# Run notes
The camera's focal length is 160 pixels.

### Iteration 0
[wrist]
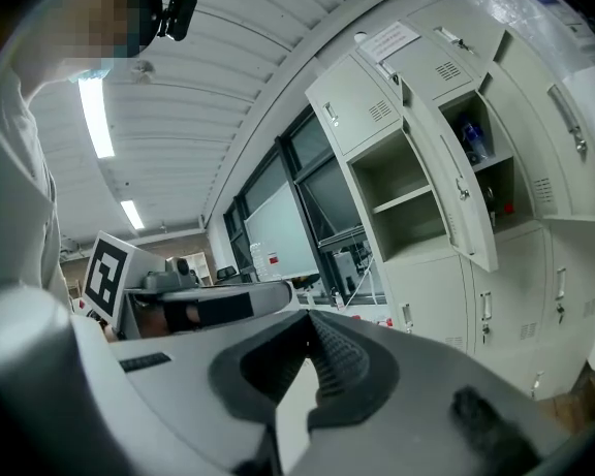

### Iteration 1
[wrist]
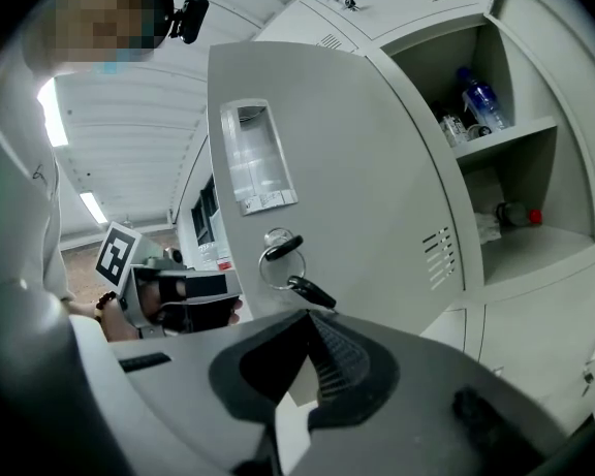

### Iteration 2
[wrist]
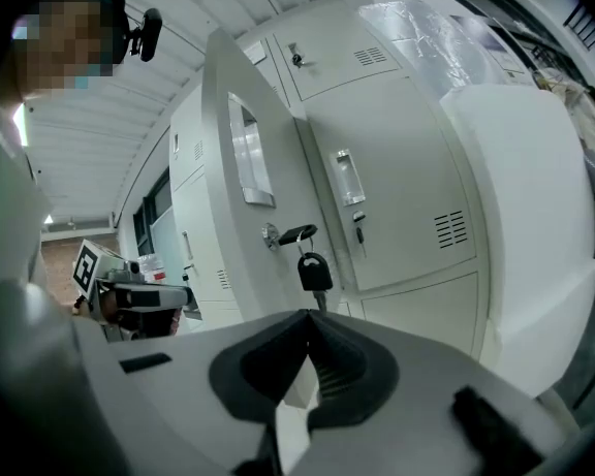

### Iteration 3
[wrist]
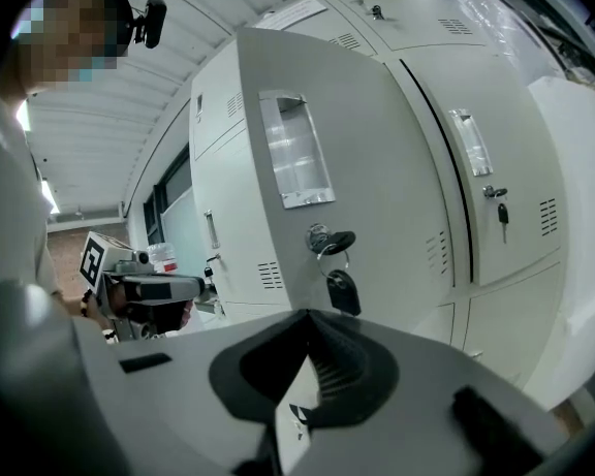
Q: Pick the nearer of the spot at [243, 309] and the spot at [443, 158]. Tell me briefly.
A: The spot at [443, 158], I think.
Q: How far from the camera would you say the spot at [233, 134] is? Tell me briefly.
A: Close to 0.33 m.
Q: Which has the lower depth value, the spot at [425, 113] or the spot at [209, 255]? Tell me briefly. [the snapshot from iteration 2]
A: Going with the spot at [425, 113].
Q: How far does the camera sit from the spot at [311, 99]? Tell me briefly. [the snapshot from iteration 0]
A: Roughly 0.62 m.
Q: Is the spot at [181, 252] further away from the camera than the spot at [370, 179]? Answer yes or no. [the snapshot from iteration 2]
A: yes
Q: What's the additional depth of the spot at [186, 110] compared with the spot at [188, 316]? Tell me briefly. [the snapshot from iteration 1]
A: Around 1.20 m deeper.
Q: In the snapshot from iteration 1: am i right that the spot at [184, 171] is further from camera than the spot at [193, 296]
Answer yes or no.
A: yes
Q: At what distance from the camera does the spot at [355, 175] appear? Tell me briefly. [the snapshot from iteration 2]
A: Roughly 0.27 m.
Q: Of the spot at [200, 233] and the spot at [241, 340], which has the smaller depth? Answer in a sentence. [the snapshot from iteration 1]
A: The closer one is the spot at [241, 340].
